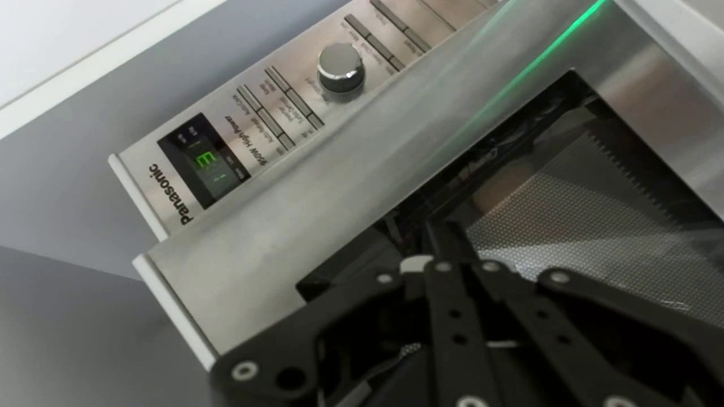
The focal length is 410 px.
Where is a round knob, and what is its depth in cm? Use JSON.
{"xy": [340, 66], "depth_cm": 24.4}
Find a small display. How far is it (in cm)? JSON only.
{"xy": [212, 171], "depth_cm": 24.3}
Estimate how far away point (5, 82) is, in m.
0.258
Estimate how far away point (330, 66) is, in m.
0.245
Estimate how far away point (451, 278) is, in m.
0.122
